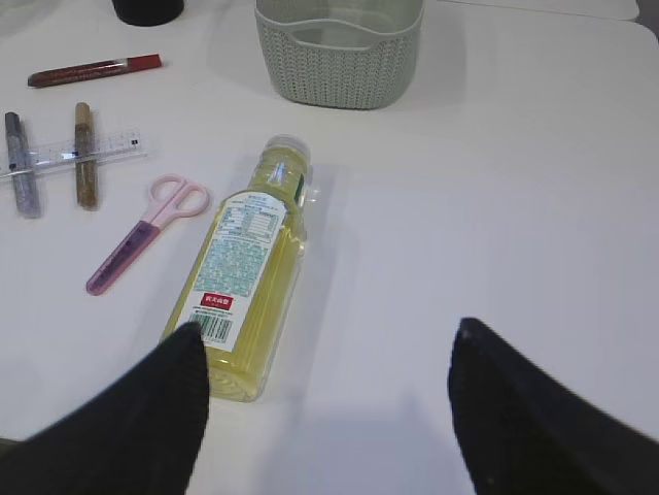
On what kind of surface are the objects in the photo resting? A plain white tabletop.
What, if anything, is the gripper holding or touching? The gripper is not holding or touching any object.
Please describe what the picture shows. The picture shows a white table with a yellow-green labelled bottle lying on it, alongside pink scissors, several pens or markers, a clear ruler, a grey-green basket and part of a black container, with two dark gripper fingers blurred in the foreground.
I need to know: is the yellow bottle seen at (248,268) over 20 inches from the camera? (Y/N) N
